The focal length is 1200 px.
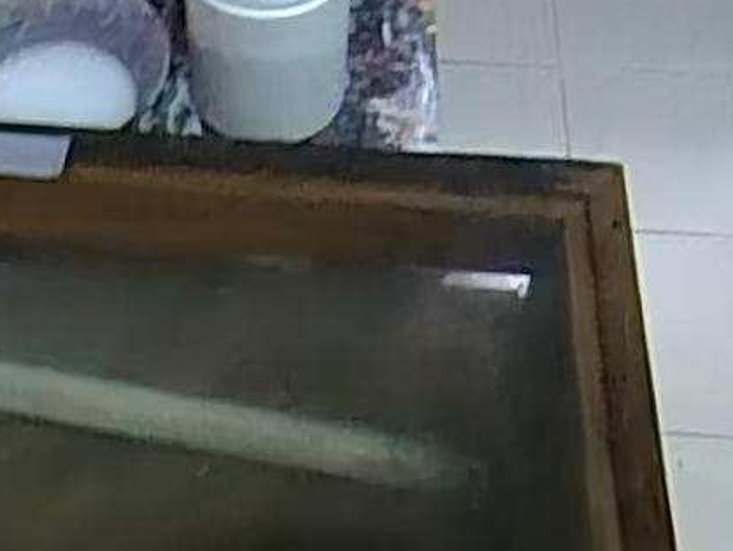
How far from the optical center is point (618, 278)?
570 millimetres

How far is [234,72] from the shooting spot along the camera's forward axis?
713 mm

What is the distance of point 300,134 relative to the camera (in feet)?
2.534

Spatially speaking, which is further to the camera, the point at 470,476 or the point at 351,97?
the point at 351,97

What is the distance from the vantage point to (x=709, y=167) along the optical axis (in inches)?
78.52

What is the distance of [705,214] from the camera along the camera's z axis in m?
2.026

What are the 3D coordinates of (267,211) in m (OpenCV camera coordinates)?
(-0.049, -0.032, 0.591)

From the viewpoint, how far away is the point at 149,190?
0.590 meters

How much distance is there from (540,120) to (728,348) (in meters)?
0.488

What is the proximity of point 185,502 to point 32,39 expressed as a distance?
13.18 inches

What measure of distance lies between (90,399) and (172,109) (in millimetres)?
248

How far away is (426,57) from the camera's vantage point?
825 mm

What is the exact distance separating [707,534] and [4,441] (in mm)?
1072

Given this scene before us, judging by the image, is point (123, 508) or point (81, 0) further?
point (81, 0)

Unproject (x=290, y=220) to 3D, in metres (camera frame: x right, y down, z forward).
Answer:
(-0.038, -0.027, 0.593)

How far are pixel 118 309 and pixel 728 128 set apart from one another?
1445 millimetres

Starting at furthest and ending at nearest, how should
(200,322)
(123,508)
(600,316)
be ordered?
1. (200,322)
2. (123,508)
3. (600,316)

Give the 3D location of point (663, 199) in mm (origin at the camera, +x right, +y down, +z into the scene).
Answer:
(476, -127, 2004)

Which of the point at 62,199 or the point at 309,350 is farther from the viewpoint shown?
the point at 309,350

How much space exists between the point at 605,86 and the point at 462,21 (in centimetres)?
28.6

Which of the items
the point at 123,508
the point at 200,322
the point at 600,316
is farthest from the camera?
the point at 200,322

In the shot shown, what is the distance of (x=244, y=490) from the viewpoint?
629 millimetres

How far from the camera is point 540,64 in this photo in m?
1.793
